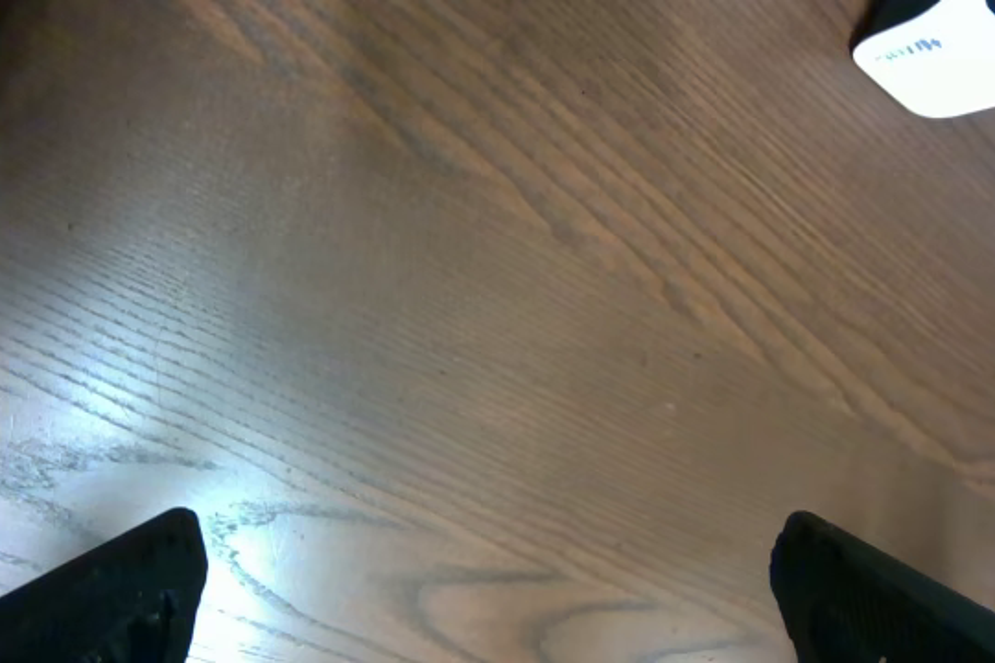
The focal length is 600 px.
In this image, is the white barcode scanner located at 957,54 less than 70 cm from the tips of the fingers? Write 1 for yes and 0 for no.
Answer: 1
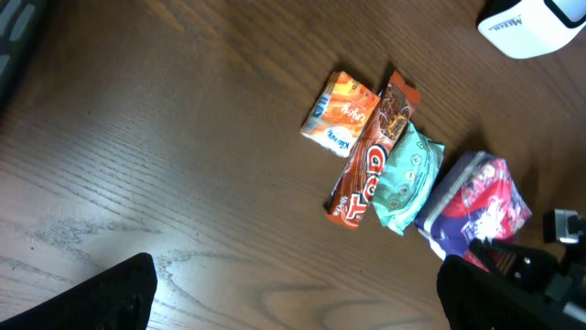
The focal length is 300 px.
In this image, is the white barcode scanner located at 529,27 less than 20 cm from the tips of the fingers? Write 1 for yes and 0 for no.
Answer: 0
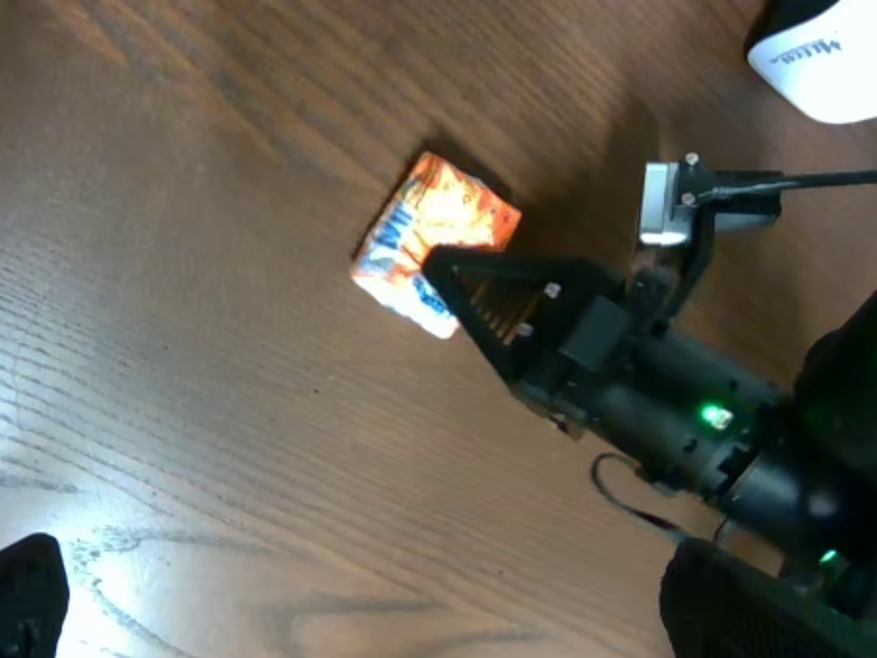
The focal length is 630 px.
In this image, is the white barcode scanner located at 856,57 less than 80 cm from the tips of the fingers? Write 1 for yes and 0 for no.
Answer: 1
